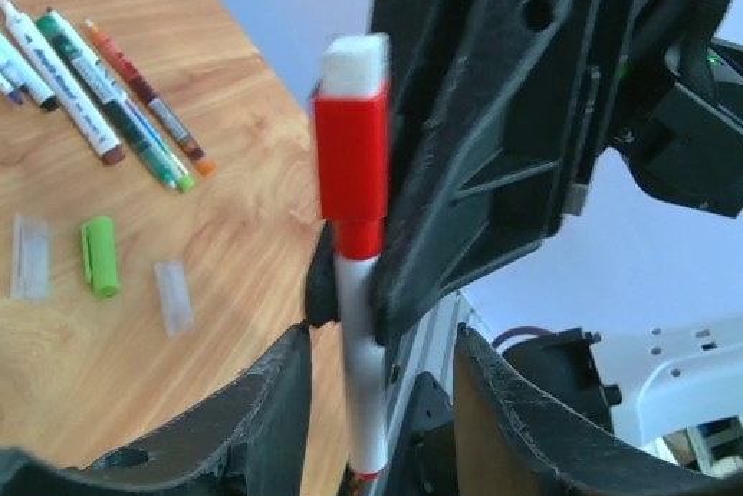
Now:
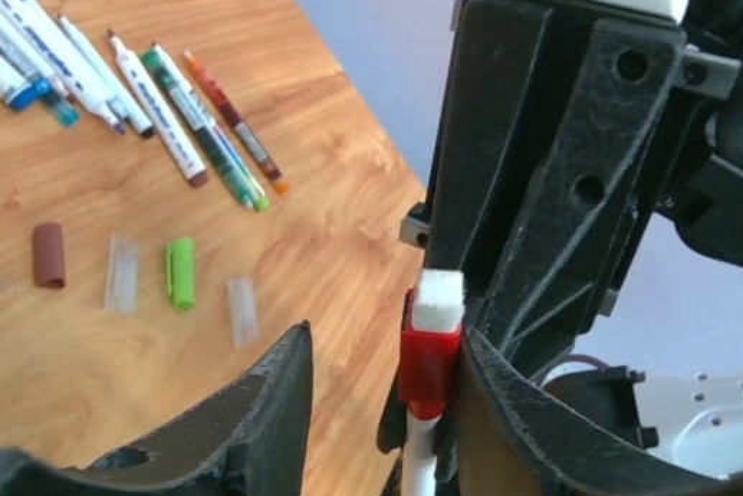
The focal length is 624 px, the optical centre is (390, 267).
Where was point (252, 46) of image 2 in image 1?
[160, 22]
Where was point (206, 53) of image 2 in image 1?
[109, 25]
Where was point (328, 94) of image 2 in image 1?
[246, 75]
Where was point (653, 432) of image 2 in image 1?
[615, 389]
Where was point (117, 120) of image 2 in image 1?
[11, 87]
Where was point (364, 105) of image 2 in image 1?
[284, 89]
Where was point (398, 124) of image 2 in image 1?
hidden
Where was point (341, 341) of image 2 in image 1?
[282, 328]
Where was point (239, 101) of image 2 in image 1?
[151, 76]
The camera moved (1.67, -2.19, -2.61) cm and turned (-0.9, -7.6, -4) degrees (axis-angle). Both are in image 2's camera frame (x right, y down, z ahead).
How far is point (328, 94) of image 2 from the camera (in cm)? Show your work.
Match in image 1: (246, 75)
Lens distortion: small
Without the rotation = (246, 75) rotated by (0.9, 7.6, 4) degrees = (344, 62)
Disparity in y = 62 - 94 = -32 px
Pixels from centre = 62 - 267 = -205 px
Depth = (focal length × move down - pixels from centre × move ahead) / disparity = (624 × (-2.19) - (-205) × (-2.61)) / (-32) = (-1366.56 - 535.05) / (-32) = -1901.61 / (-32) = 59.4 cm
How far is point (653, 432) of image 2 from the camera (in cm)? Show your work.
Match in image 1: (615, 389)
Lens distortion: small
Without the rotation = (615, 389) rotated by (0.9, 7.6, 4) degrees = (703, 405)
Disparity in x = 703 - 653 = 50 px
Pixels from centre = 703 - 390 = 313 px
Depth = (focal length × move right - pixels from centre × move ahead) / disparity = (624 × 1.67 - 313 × (-2.61)) / 50 = (1042.08 - (-816.93)) / 50 = 1859.01 / 50 = 37.2 cm
